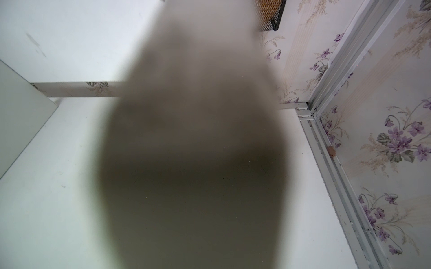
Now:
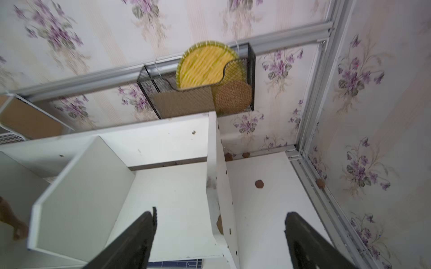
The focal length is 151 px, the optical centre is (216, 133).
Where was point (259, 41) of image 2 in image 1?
out of view
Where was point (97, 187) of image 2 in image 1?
out of view
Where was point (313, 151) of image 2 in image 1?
[330, 112]
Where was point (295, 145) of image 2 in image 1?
[307, 103]
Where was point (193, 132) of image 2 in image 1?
out of view
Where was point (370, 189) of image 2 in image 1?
[407, 167]
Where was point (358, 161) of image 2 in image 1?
[404, 128]
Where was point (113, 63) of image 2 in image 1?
out of view
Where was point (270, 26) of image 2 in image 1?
out of view
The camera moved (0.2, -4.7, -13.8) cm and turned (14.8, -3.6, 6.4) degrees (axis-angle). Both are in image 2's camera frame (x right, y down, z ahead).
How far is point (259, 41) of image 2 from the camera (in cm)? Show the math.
Same point in image 1: out of view, so can't triangulate
Estimated depth ≈ 37.7 cm
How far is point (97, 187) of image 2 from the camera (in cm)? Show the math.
Same point in image 1: out of view, so can't triangulate
Estimated depth ≈ 22.6 cm
